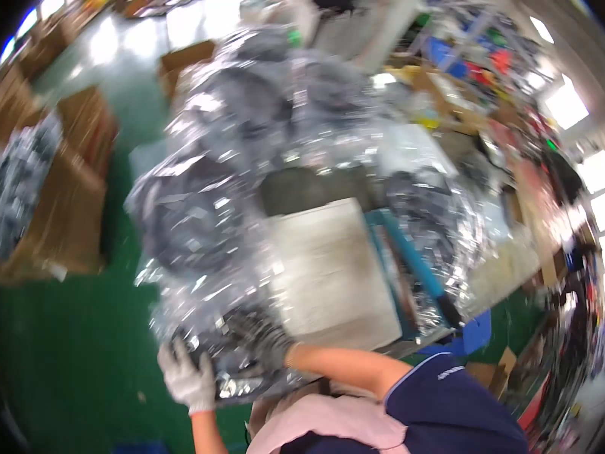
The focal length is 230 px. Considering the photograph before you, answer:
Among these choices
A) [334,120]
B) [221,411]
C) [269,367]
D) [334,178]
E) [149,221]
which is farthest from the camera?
[221,411]

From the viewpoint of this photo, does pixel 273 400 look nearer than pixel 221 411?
Yes

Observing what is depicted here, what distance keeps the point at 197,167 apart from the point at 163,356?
40.2 centimetres

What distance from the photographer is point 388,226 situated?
1.928 ft

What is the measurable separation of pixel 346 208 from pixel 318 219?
9.0cm

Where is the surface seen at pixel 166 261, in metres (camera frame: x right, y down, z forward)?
(-0.253, 0.060, 0.376)

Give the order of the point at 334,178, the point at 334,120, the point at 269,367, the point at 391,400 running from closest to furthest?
1. the point at 391,400
2. the point at 269,367
3. the point at 334,120
4. the point at 334,178

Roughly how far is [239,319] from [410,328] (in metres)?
0.447

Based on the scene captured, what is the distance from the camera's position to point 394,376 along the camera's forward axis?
0.913 feet

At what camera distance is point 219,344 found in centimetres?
42.4

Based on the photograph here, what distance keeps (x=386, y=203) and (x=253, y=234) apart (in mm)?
434

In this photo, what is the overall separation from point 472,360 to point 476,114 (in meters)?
2.044

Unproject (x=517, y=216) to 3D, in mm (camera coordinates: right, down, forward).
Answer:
(1314, -85, 966)

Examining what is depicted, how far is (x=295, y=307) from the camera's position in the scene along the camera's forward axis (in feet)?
1.679

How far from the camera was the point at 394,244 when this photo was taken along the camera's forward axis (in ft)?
1.886

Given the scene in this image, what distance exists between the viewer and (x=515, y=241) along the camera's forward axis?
0.890m

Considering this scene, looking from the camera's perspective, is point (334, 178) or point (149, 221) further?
point (334, 178)

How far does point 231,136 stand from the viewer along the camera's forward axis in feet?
1.465

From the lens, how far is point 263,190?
669 mm

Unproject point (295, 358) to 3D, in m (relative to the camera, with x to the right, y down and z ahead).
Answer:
(-0.015, 0.256, 0.404)

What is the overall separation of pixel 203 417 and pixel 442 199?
94.9cm

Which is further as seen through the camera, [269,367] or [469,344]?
[469,344]

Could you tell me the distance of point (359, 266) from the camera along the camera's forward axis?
1.868ft
